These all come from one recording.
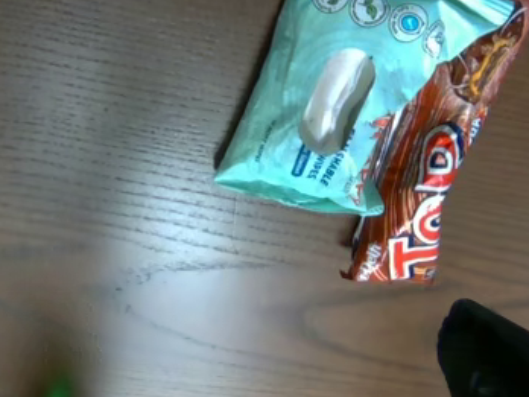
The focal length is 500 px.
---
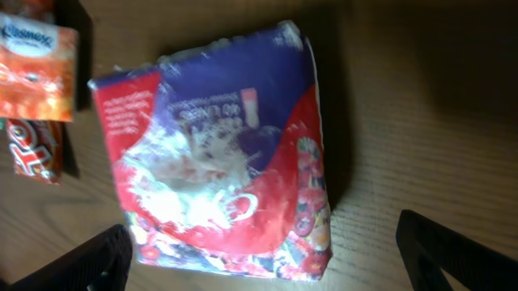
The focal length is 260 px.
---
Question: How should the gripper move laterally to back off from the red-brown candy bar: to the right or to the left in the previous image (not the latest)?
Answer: left

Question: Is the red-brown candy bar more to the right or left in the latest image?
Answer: left

